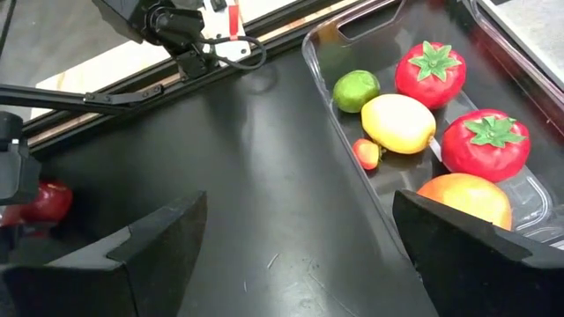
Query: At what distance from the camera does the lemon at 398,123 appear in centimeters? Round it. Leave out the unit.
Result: 28
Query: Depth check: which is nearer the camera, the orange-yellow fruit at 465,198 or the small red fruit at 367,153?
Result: orange-yellow fruit
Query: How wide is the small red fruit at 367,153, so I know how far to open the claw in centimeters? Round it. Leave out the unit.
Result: 3
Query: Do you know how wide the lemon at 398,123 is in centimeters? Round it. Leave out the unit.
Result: 7
